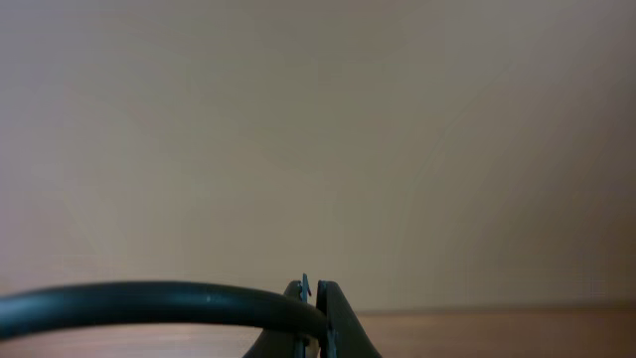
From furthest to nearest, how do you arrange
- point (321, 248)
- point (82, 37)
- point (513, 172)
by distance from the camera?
1. point (321, 248)
2. point (513, 172)
3. point (82, 37)

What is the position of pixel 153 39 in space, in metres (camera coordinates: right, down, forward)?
(-0.175, -0.151, 0.348)

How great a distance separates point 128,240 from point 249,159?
0.946 ft

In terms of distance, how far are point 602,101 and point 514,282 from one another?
0.31m

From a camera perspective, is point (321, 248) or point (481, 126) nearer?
point (481, 126)

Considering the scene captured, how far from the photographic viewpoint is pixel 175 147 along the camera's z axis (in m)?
0.42

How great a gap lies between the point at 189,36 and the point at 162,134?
136 mm

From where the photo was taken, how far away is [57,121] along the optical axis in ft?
1.38

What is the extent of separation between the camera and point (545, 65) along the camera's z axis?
0.32m

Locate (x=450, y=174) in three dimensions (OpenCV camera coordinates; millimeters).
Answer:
(173, -5, 410)

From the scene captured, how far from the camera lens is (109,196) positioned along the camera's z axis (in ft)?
1.59

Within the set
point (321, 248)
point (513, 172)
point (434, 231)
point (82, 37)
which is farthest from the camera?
point (321, 248)

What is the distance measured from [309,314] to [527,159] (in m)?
0.41

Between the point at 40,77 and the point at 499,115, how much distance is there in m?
0.54

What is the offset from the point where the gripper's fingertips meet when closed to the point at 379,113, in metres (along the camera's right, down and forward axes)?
(0.075, -0.109, 0.280)

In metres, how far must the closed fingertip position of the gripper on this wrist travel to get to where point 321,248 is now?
0.42

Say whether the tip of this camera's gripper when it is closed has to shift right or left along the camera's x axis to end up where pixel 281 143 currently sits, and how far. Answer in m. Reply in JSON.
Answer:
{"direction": "left", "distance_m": 0.042}

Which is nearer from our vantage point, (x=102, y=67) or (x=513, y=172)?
(x=102, y=67)

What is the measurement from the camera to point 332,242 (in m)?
0.50

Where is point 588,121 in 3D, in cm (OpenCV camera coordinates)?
(29.8, -6.1, 34.7)

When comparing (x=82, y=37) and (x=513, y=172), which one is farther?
(x=513, y=172)

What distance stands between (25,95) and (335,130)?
0.39 m

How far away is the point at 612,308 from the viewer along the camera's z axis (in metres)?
0.52

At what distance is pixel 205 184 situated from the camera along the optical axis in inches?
17.88

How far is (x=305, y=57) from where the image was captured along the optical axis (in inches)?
13.57

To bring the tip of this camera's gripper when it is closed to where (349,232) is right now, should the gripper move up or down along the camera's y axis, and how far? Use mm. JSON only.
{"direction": "down", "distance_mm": 45}

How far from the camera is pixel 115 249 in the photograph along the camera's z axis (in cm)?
55.7
